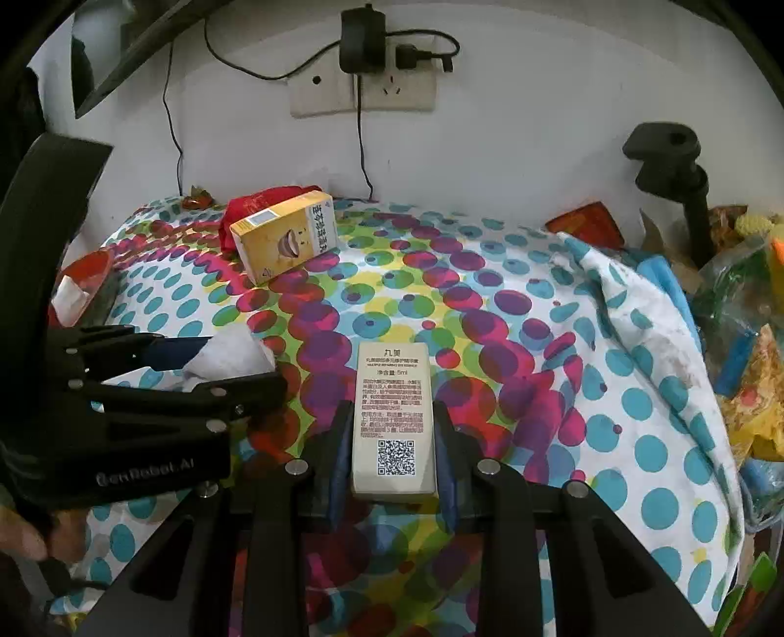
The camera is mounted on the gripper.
<question>Estimate the camera's range to the cloth at column 637, row 313. Answer in cm. A rough figure will do. Say it as you would aloud.</question>
<answer>fifteen centimetres</answer>
<question>Can you tell how far the pale upright box at column 393, row 417 is from the camera? Answer in cm. A rough figure will do. Say it as you would aloud.</question>
<answer>ten centimetres</answer>
<question>How wide does the hand have to open to take the pale upright box at column 393, row 417? Answer in cm. A rough figure will do. Say it as you would aloud.</question>
<answer>three centimetres</answer>
<question>What depth does the camera see the white sock at column 230, row 355 at? Answer in cm. A rough figure will do. Say it as you would aloud.</question>
<answer>fourteen centimetres</answer>
